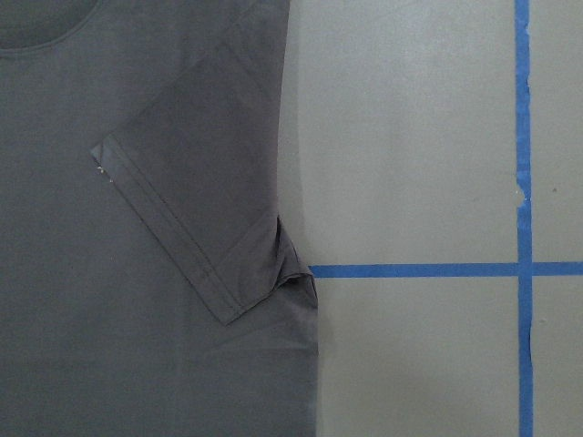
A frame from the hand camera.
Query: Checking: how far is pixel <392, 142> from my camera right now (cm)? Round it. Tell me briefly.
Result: Pixel <392, 142> lies at roughly 31 centimeters from the camera.
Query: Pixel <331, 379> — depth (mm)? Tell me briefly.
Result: The distance from the camera to pixel <331, 379> is 320 millimeters.
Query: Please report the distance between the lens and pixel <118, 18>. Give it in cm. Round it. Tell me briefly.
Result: The distance between the lens and pixel <118, 18> is 33 centimeters.
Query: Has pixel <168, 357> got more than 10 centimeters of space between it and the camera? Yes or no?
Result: yes
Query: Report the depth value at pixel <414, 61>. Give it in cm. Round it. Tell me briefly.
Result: The depth of pixel <414, 61> is 31 centimeters.
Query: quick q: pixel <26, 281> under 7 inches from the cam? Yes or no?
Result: no
